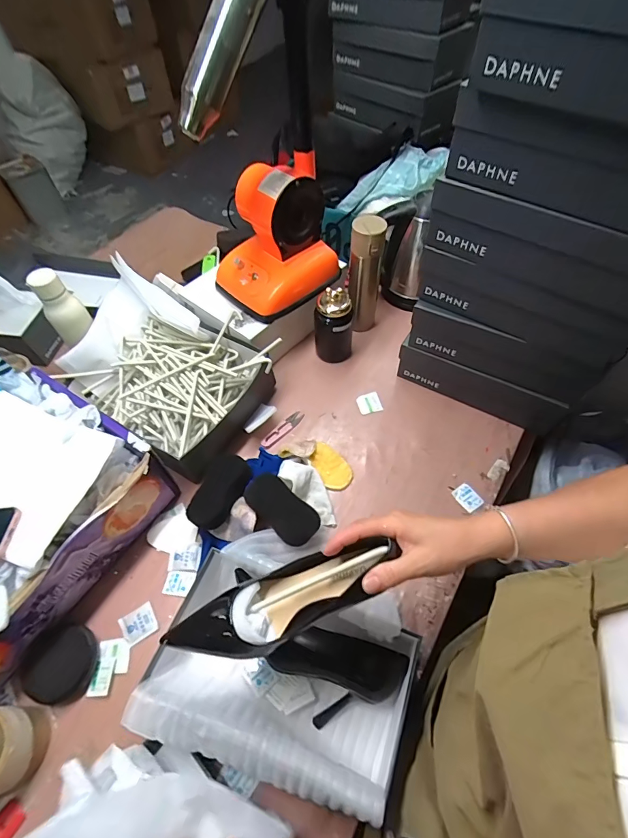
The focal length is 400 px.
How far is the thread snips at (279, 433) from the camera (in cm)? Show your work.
Edges: (263, 447), (301, 413)
Actual size ≈ 10.0 cm
Apparent size = √((301 - 263)² + (447 - 413)²) = 51 px
Distance = focal length × actual size / apparent size = 400 × 10.0 / 51 = 78.4 cm
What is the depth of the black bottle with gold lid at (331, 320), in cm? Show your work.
Edges: (332, 287), (332, 363)
Actual size ≈ 15.5 cm
Apparent size = 363 - 287 = 76 px
Distance = focal length × actual size / apparent size = 400 × 15.5 / 76 = 81.6 cm
